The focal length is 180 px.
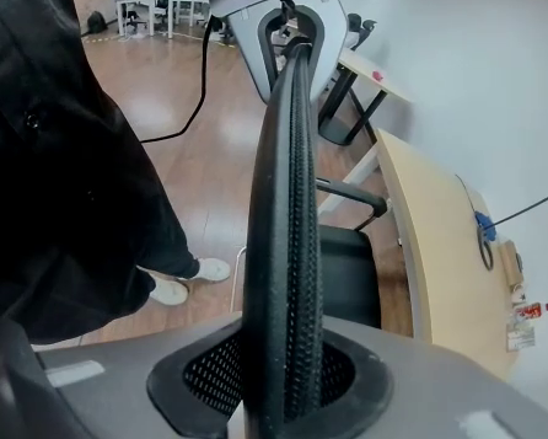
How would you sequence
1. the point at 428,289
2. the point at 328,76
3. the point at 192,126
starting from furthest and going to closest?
the point at 192,126 → the point at 428,289 → the point at 328,76

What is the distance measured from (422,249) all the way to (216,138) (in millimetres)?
1452

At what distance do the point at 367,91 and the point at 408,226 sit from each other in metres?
2.68

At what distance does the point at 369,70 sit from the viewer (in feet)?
3.77

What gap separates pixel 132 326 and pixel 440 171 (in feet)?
5.39

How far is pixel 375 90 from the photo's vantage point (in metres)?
2.00

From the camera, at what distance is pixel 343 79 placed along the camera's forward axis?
4.509 feet

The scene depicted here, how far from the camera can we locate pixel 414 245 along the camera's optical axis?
0.41 metres

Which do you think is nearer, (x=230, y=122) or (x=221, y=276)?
(x=221, y=276)

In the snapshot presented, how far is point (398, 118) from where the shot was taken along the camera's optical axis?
1648 millimetres

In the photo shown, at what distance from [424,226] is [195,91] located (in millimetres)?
2112

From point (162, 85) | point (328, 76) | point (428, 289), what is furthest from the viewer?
point (162, 85)

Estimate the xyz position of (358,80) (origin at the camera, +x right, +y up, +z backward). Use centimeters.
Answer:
(132.9, 220.6, -237.7)

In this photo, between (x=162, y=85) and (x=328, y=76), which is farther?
(x=162, y=85)

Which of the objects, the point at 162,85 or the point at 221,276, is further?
the point at 162,85

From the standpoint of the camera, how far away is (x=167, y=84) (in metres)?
1.53

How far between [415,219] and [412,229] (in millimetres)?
38

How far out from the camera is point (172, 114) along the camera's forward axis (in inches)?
53.23

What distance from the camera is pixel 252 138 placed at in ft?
4.79

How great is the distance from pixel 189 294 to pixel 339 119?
229.5 cm

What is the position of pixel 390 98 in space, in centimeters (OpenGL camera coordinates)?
(138.1, 144.0, -176.0)

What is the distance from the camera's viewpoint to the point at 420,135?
1380mm

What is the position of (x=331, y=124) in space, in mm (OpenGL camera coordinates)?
(637, 1059, -1888)
